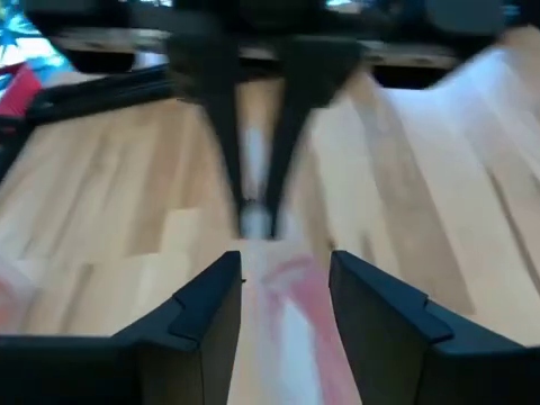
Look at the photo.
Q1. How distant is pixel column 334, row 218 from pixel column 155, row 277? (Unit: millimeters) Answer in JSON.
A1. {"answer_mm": 179}

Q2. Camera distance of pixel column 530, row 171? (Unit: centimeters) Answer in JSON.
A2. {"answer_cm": 34.0}

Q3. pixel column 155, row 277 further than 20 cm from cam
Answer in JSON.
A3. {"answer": true}

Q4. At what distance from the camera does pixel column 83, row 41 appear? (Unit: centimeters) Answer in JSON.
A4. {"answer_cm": 14.7}

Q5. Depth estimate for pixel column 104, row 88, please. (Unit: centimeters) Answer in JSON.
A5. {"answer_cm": 58.2}

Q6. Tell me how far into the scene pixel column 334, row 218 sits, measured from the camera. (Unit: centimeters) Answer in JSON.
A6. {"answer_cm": 34.6}

